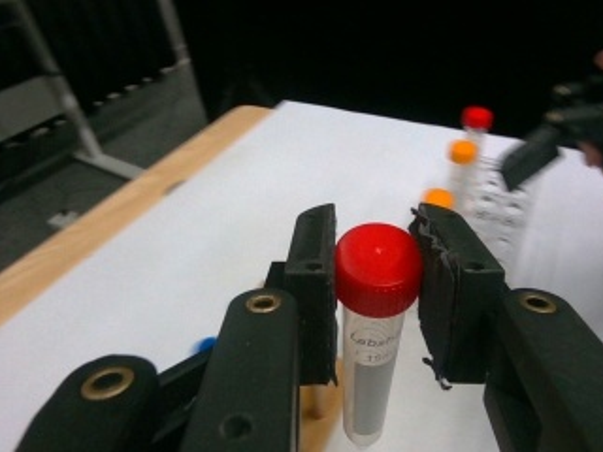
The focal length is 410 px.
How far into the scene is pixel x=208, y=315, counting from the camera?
37.8 centimeters
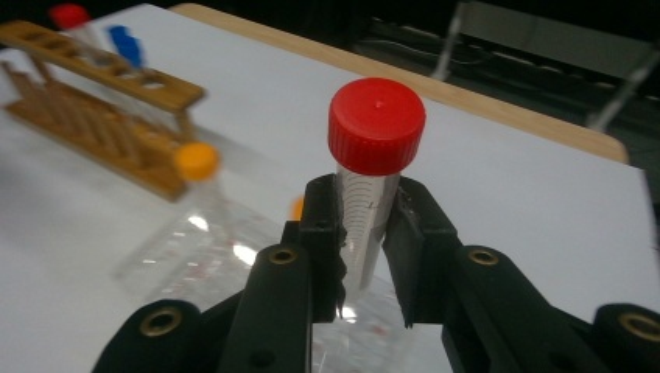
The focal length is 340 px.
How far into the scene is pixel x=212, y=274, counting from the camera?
19.1 centimeters
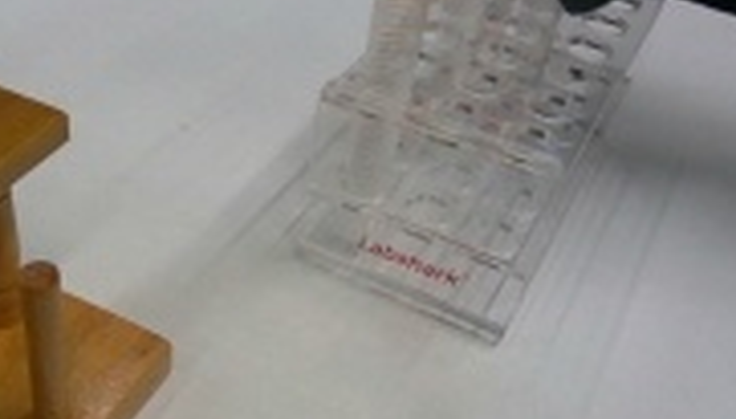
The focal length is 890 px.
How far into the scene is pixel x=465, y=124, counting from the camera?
28.1 centimeters
